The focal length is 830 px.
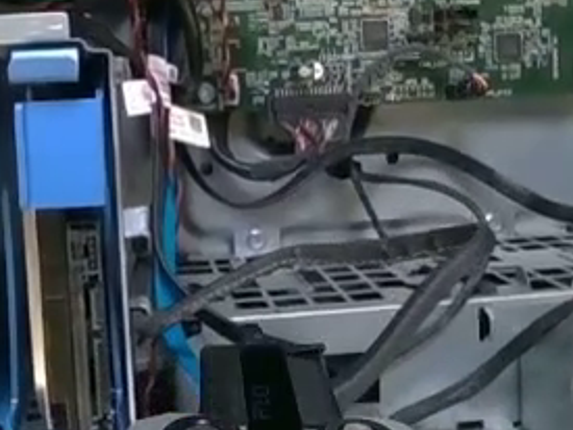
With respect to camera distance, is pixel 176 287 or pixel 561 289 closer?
pixel 176 287

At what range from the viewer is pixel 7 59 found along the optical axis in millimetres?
198

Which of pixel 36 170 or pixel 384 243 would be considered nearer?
pixel 36 170

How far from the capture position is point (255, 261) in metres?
0.33

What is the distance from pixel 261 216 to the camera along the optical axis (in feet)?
1.18

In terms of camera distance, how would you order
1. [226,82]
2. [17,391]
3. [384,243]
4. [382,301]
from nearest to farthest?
[17,391], [382,301], [226,82], [384,243]

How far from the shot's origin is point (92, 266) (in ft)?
0.67

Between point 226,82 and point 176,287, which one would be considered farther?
point 226,82

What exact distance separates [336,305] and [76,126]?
12.2 centimetres

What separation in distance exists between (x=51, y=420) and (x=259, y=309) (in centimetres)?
8.7

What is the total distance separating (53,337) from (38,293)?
0.01m

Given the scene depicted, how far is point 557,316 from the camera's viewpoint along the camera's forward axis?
0.26 metres

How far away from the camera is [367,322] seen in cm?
28.0

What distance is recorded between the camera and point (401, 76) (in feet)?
1.15

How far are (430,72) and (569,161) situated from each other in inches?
3.23

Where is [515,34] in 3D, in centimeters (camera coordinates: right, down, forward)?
(9.8, -7.8, 36.0)

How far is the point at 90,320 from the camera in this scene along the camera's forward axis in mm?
207

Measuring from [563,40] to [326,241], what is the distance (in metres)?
0.13

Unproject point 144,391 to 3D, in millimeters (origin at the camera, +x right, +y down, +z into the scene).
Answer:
(-40, 48, 232)

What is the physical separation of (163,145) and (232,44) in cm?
7.8

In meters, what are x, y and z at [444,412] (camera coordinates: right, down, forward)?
(0.051, 0.064, 0.287)

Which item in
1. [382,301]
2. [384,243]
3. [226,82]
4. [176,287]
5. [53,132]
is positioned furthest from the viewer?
[384,243]

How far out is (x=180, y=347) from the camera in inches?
9.79
